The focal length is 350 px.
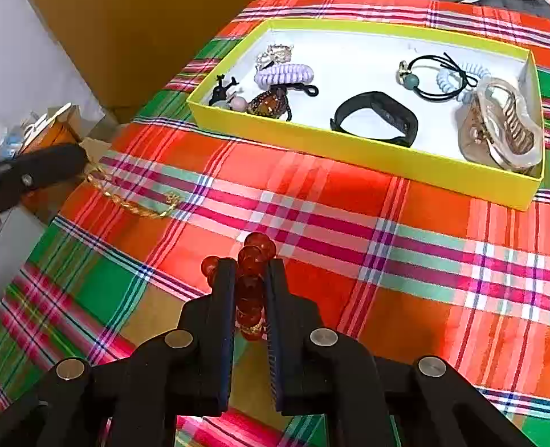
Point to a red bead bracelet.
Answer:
[249, 290]

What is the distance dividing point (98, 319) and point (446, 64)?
1.140 ft

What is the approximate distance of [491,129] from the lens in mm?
182

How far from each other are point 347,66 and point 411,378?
0.297 meters

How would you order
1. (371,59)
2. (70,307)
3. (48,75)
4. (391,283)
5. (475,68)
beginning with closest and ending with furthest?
(391,283) → (70,307) → (475,68) → (371,59) → (48,75)

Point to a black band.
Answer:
(379, 106)

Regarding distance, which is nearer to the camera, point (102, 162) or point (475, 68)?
point (475, 68)

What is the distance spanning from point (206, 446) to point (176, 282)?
0.109 metres

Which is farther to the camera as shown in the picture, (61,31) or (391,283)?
(61,31)

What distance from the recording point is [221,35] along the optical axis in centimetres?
41.0

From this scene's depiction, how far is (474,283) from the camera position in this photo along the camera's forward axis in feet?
0.576

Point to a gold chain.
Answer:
(147, 212)

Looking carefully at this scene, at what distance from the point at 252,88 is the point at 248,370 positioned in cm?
24.9

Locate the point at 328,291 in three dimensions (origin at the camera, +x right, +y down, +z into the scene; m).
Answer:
(0.031, 0.039, 0.199)

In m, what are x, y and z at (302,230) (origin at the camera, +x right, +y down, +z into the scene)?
(0.018, 0.005, 0.224)

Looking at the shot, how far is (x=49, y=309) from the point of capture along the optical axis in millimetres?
233

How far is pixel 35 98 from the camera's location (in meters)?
0.891

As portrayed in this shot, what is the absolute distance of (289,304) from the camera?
0.302ft

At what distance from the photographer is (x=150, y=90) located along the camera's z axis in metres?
1.041

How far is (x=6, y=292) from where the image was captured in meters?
0.251
